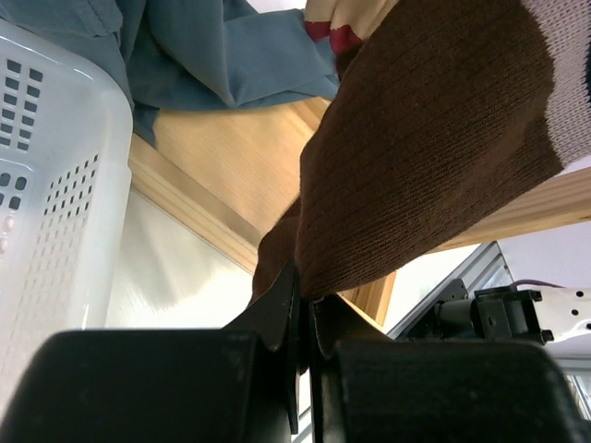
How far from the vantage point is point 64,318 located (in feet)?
0.589

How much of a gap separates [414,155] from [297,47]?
1.214 feet

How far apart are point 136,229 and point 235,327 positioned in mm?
264

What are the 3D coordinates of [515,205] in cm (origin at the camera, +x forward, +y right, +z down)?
(32.9, 19.8, -1.5)

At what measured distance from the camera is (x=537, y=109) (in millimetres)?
79

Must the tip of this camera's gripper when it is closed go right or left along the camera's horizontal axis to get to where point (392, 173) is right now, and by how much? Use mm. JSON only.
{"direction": "right", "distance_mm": 23}

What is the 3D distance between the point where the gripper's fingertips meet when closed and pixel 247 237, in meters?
0.177

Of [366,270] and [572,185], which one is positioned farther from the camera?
[572,185]

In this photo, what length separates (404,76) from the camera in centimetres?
9.5

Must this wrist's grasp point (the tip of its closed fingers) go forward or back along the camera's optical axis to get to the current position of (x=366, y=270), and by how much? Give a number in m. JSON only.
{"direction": "back", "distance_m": 0.052}

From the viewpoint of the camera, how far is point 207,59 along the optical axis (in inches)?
10.16

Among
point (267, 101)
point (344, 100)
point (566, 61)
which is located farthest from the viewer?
point (267, 101)

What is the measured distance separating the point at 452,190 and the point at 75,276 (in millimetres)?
189

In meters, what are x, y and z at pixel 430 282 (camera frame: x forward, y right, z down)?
(0.574, 0.208, 0.097)

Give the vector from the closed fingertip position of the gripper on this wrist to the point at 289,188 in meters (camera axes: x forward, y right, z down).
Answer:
(0.280, -0.014, -0.059)

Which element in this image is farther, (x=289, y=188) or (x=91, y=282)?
(x=289, y=188)

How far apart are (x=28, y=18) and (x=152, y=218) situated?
0.600 ft

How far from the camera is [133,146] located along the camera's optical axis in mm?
277

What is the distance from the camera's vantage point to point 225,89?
0.311 metres

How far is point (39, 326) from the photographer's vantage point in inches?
7.95

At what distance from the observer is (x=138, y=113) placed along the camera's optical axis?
1.001ft

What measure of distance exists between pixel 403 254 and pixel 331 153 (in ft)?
0.118

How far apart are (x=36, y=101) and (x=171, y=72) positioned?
11.6 centimetres

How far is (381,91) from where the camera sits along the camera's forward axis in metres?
0.099

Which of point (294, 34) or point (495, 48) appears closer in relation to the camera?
point (495, 48)

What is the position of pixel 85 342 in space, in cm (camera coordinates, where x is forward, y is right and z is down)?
(3.4, -2.1, 1.2)

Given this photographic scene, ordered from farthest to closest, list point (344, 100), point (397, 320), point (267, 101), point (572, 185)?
point (397, 320) → point (267, 101) → point (572, 185) → point (344, 100)
